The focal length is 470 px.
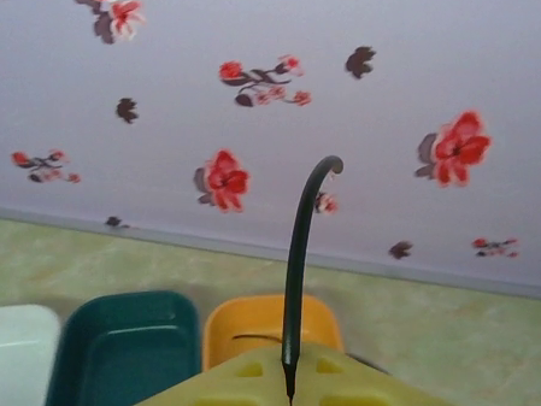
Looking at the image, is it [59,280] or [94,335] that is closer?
[94,335]

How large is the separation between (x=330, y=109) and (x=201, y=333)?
1.066 ft

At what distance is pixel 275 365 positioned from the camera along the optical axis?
0.269 feet

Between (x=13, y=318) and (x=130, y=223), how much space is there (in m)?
0.254

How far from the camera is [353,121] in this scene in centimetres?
60.9

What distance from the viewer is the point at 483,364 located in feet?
2.036

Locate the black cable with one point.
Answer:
(303, 245)

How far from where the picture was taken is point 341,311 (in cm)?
68.1

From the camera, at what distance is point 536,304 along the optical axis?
69.2cm

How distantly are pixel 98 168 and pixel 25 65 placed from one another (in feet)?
0.594

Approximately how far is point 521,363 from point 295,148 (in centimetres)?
41.7

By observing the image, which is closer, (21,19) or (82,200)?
(21,19)

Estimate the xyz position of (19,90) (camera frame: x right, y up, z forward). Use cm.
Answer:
(-36.5, 16.3, 68.0)

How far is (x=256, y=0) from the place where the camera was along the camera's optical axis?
1.747 feet

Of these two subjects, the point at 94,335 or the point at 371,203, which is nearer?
the point at 94,335

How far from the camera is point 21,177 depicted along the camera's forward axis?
0.797 meters

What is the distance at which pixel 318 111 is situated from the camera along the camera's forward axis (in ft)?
2.000

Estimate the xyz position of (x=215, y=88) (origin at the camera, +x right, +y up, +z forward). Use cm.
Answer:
(-7.3, 15.2, 61.7)
